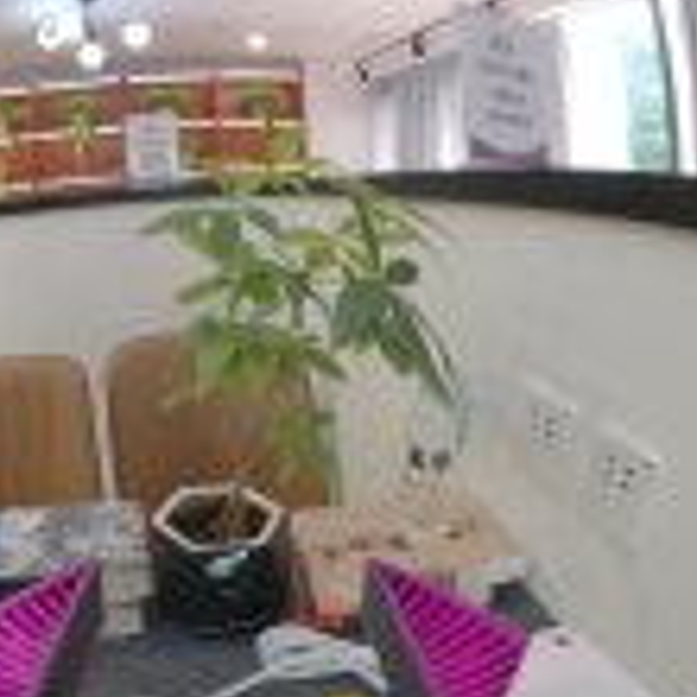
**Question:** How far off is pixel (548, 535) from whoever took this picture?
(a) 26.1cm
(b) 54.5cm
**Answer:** b

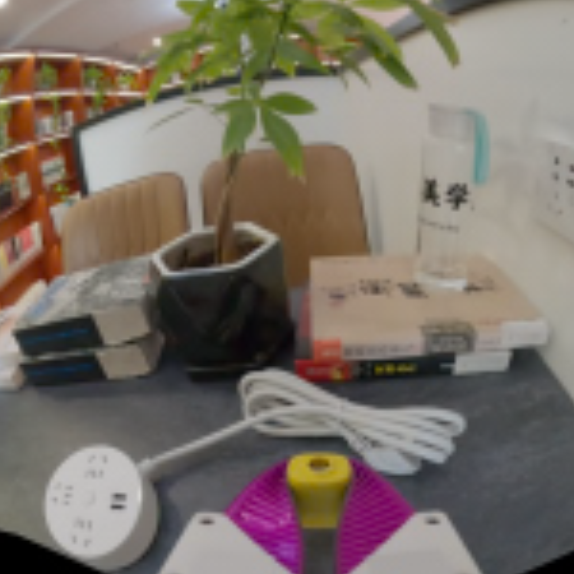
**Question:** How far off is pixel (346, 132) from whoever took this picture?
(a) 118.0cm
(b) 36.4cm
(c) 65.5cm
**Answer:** a

